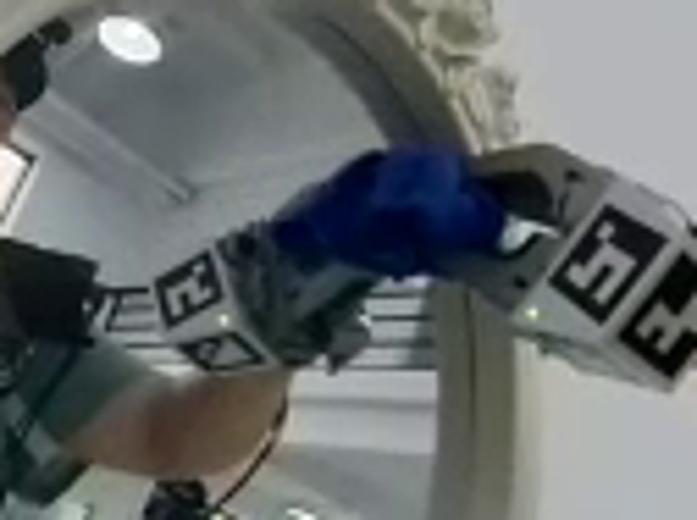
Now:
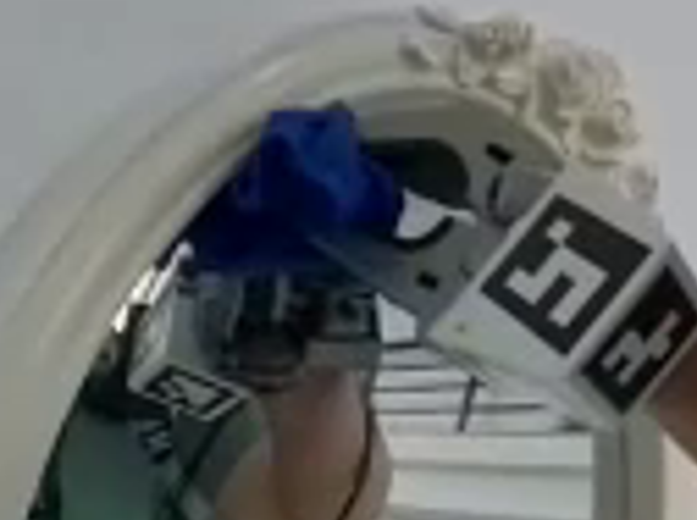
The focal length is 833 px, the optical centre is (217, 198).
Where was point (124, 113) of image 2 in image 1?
out of view
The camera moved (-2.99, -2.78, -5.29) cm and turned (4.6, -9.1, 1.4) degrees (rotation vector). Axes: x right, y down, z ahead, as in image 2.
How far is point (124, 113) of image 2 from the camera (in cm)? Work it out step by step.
Same point in image 1: out of view, so can't triangulate
Depth ≈ 40.0 cm
